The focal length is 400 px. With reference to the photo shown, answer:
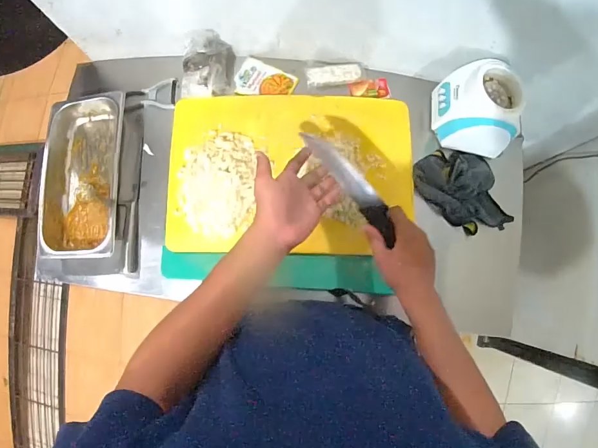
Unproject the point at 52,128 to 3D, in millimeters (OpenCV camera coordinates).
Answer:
(-491, -212, 680)

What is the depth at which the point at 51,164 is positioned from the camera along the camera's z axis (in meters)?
0.680

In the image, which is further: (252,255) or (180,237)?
(180,237)

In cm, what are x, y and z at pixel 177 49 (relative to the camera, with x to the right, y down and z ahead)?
(-22.2, -34.1, 68.2)

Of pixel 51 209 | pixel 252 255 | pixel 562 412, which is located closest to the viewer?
pixel 252 255

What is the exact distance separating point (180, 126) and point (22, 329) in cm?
141.2

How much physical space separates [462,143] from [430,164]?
81 mm

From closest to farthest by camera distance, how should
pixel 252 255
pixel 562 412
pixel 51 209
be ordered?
pixel 252 255
pixel 51 209
pixel 562 412

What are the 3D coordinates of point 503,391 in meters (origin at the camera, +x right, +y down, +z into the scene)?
(0.913, 0.697, 1.458)

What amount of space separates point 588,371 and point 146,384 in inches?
37.44

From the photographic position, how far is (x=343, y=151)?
69.2cm

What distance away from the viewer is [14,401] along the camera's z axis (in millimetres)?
1403

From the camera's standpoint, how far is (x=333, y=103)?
2.375 feet

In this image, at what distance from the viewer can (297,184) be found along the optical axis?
0.562m

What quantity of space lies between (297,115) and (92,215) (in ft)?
1.433

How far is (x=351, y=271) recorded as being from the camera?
0.682m

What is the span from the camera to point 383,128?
714 mm

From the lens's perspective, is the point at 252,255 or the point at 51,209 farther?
the point at 51,209

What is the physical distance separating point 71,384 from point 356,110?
5.166 feet

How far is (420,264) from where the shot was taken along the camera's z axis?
0.535 m

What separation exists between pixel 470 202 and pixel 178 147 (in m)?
0.556

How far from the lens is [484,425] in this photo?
0.407m

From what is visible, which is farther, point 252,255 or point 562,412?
point 562,412
